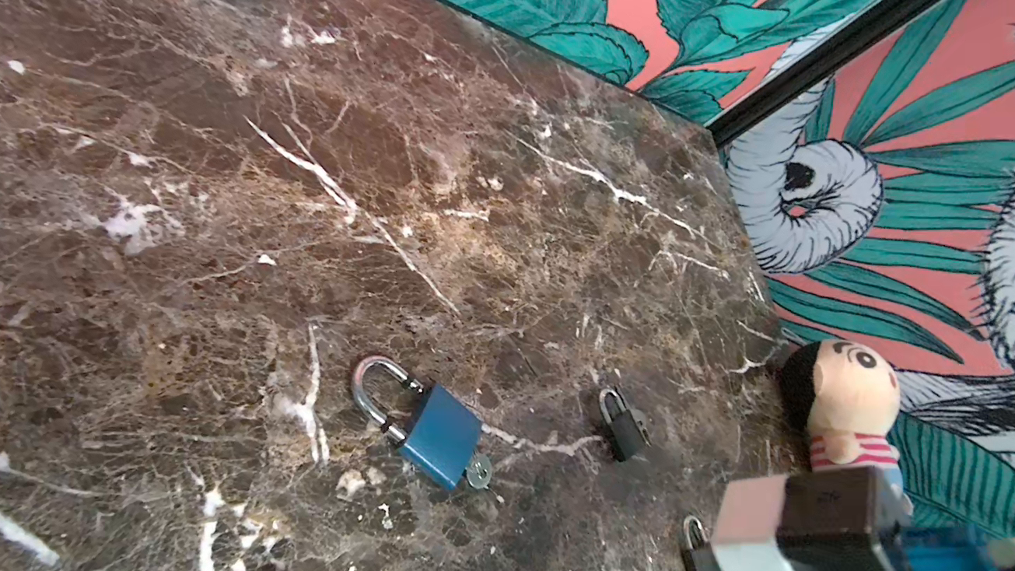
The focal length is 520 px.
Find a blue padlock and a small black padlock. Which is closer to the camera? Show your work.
Blue padlock: pixel (439, 439), depth ~ 29.5 cm
Small black padlock: pixel (625, 422), depth ~ 40.5 cm
Comparison: 29.5 < 40.5
Closer: blue padlock
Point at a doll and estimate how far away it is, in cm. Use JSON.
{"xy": [838, 383], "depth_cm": 53.3}
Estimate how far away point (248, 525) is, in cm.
24.0
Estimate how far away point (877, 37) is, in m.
0.642
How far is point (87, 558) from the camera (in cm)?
20.4
